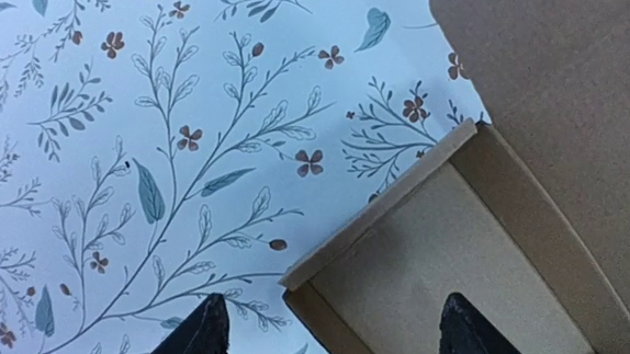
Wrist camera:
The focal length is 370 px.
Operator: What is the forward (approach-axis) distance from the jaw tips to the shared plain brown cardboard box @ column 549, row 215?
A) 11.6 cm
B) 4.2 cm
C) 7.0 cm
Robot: B
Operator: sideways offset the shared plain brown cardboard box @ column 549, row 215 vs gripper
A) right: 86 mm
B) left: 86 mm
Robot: A
